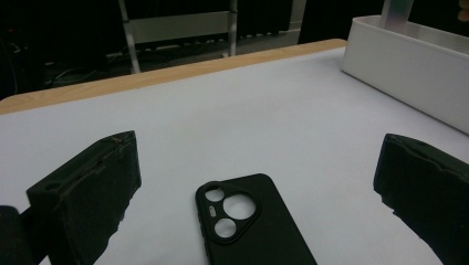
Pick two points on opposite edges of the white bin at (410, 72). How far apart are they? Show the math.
True size ≈ 13.4 cm
Edge pixels: (398, 100), (435, 29)
Apparent size = √((435 - 398)² + (100 - 29)²) = 80 px
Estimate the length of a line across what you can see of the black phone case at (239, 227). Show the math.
True size ≈ 7.7 cm
Edge pixels: (201, 234), (293, 218)
Apparent size = √((293 - 201)² + (234 - 218)²) = 93 px
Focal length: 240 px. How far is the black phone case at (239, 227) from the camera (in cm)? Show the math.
Depth = focal length × true size / apparent size = 240 × 7.7 / 93 = 19.9 cm
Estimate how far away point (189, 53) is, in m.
2.063
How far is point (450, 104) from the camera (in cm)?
32.7
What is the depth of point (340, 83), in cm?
42.9
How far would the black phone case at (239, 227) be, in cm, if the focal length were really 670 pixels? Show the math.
Depth = focal length × true size / apparent size = 670 × 7.7 / 93 = 55.5 cm
